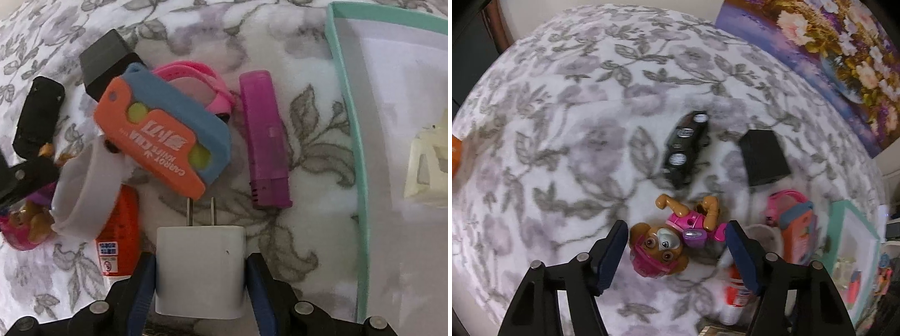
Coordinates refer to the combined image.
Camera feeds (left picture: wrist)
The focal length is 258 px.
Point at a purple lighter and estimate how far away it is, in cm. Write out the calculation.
Location: (267, 139)
Opposite edges: (246, 142), (286, 137)
Span in the image = √((286 − 246)² + (142 − 137)²) = 40 px
Actual span ≈ 2.1 cm
Depth = focal length × actual span / span in the image = 258 × 2.1 / 40 = 13.5 cm
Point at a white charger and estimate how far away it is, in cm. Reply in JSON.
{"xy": [199, 270], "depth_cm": 10.7}
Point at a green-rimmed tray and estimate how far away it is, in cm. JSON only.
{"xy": [389, 245], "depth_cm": 10.5}
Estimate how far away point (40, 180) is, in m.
0.129
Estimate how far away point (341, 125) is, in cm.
12.6
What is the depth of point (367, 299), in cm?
8.2
